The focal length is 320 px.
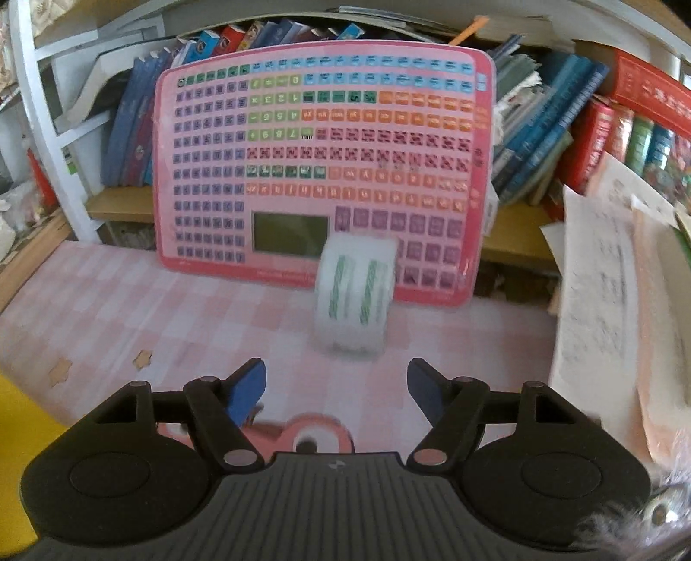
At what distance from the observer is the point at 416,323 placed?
25.2cm

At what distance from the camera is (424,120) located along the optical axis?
0.21 m

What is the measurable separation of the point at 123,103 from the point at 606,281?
1.789ft

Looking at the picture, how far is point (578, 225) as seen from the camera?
0.644ft

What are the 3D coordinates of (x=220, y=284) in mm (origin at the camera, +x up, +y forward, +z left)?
(4, 298, 110)

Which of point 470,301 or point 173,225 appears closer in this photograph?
point 470,301

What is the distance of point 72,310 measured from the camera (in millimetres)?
285

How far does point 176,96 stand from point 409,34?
0.22 metres

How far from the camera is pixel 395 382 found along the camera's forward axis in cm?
21.6

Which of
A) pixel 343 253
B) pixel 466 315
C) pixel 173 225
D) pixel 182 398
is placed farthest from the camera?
pixel 173 225

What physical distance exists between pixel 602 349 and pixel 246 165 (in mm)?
293

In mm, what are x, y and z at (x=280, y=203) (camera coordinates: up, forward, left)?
(71, 261, 46)

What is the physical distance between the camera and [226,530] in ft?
0.12

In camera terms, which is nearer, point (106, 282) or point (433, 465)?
point (433, 465)

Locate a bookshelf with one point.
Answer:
(125, 203)

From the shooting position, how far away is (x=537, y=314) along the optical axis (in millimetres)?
247

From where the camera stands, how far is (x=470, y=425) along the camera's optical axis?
66mm

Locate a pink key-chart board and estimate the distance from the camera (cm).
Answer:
[324,151], 23.7 cm

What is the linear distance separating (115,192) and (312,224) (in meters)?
0.37
